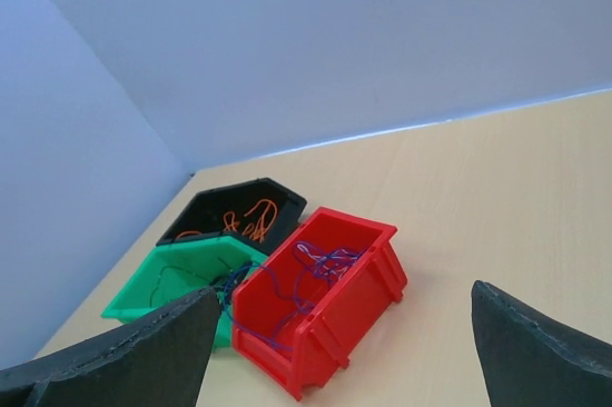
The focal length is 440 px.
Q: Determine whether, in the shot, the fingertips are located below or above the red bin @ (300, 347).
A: Above
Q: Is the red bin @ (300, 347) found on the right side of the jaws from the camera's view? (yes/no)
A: No
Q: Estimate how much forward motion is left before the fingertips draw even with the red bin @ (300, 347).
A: 93mm
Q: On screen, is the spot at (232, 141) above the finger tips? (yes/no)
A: Yes
